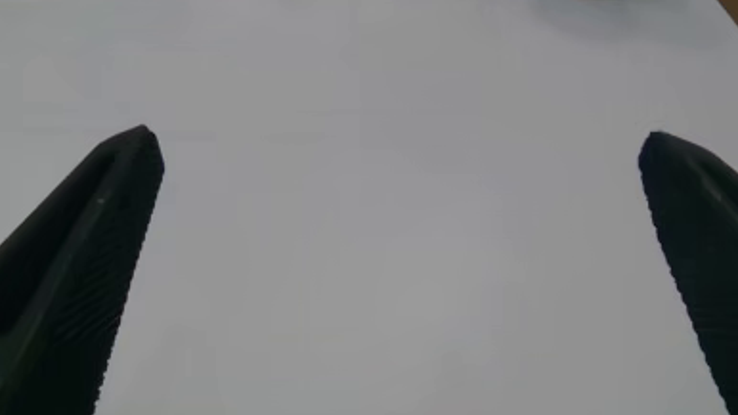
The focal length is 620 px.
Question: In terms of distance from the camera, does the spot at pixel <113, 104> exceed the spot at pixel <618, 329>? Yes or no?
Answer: yes

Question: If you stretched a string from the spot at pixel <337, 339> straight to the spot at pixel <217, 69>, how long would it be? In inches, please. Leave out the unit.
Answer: 7.8

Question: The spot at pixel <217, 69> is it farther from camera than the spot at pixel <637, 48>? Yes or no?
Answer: no

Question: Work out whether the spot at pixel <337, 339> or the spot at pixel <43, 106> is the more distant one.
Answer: spot at pixel <43, 106>

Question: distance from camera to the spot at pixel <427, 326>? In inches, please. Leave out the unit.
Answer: 10.4

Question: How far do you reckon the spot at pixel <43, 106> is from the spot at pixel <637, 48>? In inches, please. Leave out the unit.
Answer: 15.4

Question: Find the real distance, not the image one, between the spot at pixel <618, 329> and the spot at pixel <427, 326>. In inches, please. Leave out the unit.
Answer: 3.3

